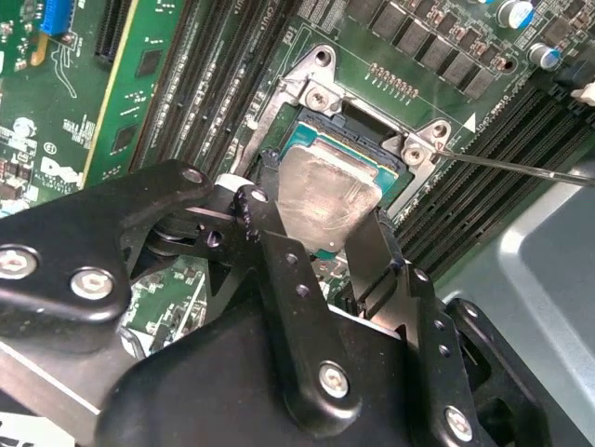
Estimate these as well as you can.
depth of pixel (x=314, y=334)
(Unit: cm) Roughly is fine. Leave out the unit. 7
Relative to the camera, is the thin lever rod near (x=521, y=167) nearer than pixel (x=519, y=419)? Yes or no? No.
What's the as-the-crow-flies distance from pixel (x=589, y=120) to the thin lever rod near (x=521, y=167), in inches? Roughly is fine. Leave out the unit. 2
